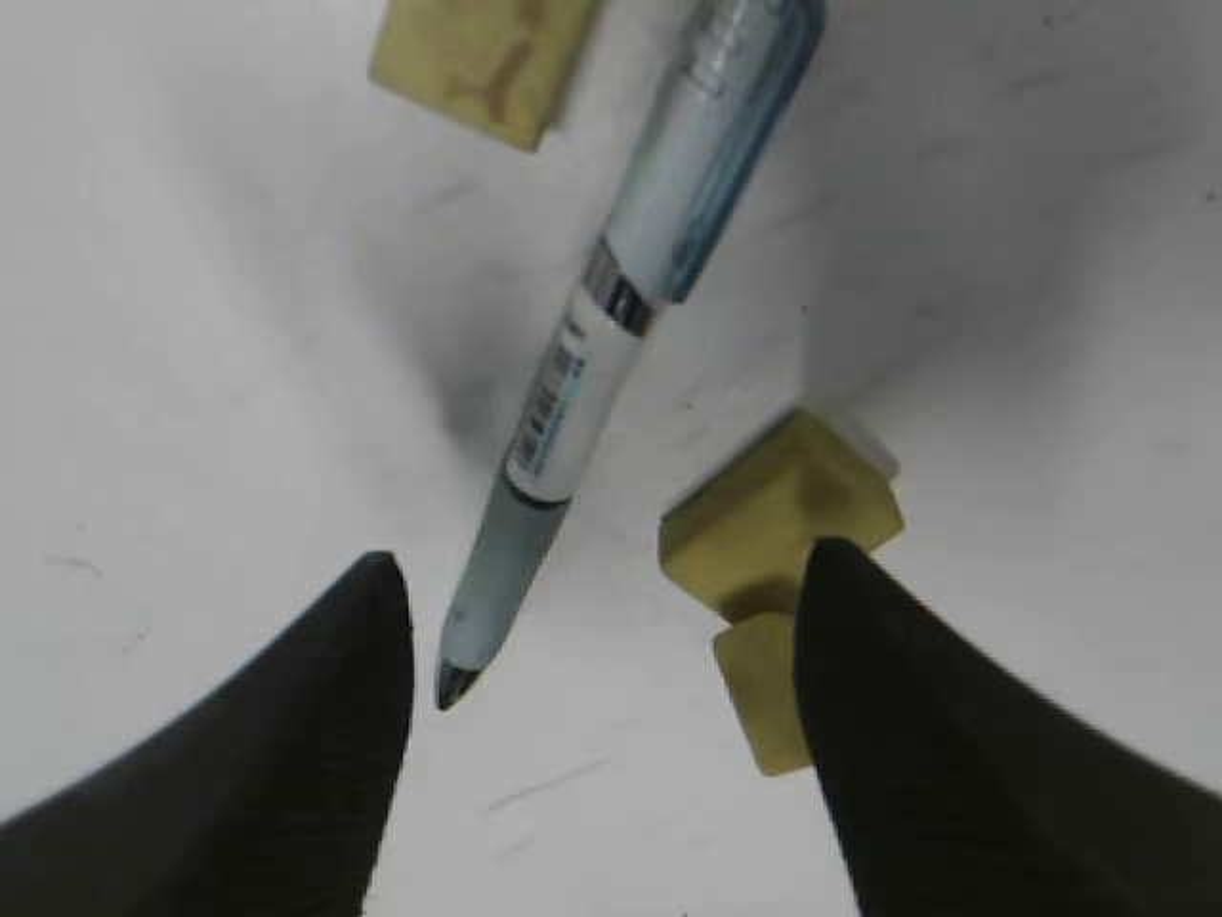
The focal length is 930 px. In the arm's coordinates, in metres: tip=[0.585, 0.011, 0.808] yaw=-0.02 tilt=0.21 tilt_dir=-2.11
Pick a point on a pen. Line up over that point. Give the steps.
Pen: at (611, 346)
Where the gripper would land: (625, 451)
Gap right in the picture ≈ -0.002 m
Gap up in the picture ≈ 0.021 m
Picture right, in the arm's axes = (cos(yaw), sin(yaw)) = (cos(-0.02), sin(-0.02)) = (1.000, -0.020)
Picture up, in the arm's axes = (-sin(yaw), cos(yaw)) = (0.020, 1.000)
Move = gap right × picture right + gap up × picture up = -0.002 × (1.000, -0.020) + 0.021 × (0.020, 1.000) = (-0.002, 0.021) m
New position = tip + move = (0.585, 0.011) + (-0.002, 0.021) = (0.583, 0.032) m
Length of the move = √((-0.002)² + 0.021²) = 0.021 m
Lined up already (within 0.02 m)? 0.021 ≥ 0.02, so no
